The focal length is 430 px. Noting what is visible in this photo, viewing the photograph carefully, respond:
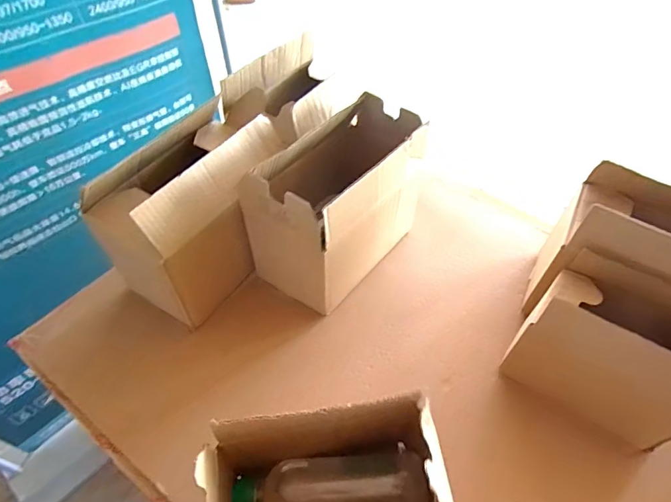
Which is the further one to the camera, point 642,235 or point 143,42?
point 143,42

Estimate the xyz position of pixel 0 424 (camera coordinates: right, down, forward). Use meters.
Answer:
(-0.783, 0.411, 1.062)

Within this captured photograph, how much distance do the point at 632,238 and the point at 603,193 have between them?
112 millimetres

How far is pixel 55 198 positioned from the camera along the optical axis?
84.7 centimetres

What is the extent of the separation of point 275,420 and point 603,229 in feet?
1.348

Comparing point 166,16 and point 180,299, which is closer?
point 180,299

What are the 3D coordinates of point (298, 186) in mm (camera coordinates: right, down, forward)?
(-52, -93, 632)

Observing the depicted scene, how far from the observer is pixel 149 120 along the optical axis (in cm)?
89.8

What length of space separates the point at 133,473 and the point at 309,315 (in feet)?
0.935

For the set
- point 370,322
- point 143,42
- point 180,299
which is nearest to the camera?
point 180,299

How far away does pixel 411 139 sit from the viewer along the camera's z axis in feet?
1.791

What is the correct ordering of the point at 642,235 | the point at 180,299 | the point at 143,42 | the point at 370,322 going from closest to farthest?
the point at 642,235, the point at 180,299, the point at 370,322, the point at 143,42

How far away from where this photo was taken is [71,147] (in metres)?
0.817

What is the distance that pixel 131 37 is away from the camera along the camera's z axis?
0.792 meters

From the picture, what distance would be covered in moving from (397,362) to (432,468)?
0.241 m

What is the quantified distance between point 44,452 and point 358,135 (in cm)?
119.8

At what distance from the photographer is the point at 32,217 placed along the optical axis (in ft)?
2.754

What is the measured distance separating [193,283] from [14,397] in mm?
791

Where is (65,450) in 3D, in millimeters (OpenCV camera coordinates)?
(-721, 539, 1200)

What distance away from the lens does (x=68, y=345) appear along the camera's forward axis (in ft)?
1.968

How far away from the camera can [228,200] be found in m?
0.548

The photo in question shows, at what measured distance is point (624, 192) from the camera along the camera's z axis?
20.98 inches

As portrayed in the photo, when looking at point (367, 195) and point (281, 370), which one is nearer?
point (367, 195)
